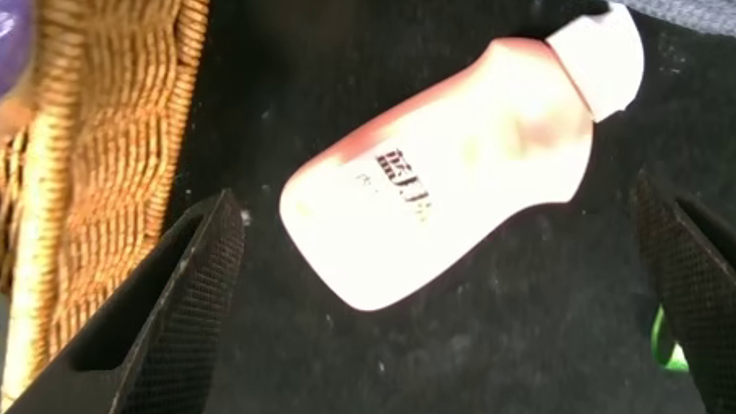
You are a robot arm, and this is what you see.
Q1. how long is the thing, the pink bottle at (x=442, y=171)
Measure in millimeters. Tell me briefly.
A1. The estimate for the length of the pink bottle at (x=442, y=171) is 113 millimeters.

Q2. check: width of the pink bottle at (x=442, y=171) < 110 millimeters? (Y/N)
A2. Y

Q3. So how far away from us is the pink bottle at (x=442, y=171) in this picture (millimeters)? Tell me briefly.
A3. Along the camera's viewing axis, the pink bottle at (x=442, y=171) is 150 millimeters out.

